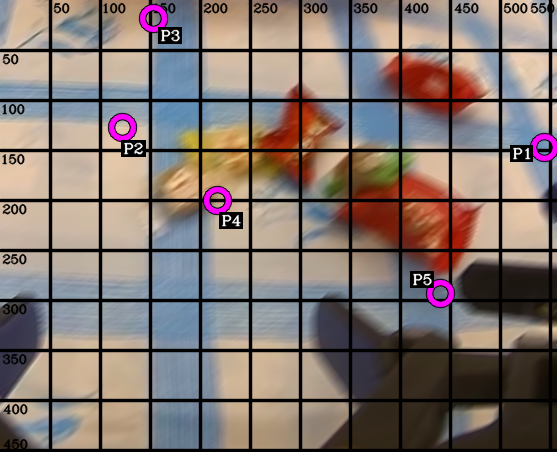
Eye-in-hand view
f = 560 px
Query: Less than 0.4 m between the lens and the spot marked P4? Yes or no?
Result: yes
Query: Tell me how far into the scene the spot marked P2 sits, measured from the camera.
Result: 0.276 m
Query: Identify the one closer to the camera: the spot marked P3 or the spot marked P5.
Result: the spot marked P5
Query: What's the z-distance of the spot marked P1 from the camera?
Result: 0.361 m
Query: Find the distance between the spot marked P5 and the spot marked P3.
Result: 0.232 m
